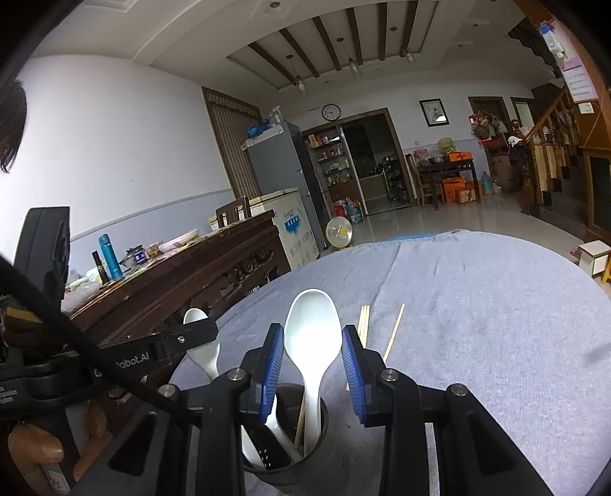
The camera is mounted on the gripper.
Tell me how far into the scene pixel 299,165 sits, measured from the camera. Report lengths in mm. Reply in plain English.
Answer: Pixel 299,165 sits 2855 mm from the camera.
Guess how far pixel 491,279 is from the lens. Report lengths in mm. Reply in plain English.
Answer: The distance from the camera to pixel 491,279 is 360 mm.
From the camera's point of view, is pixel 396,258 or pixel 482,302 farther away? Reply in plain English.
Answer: Between pixel 482,302 and pixel 396,258, the more distant from the lens is pixel 396,258.
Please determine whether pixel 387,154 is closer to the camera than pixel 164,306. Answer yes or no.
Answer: no
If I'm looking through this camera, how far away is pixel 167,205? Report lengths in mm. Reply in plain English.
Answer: The depth of pixel 167,205 is 1563 mm.
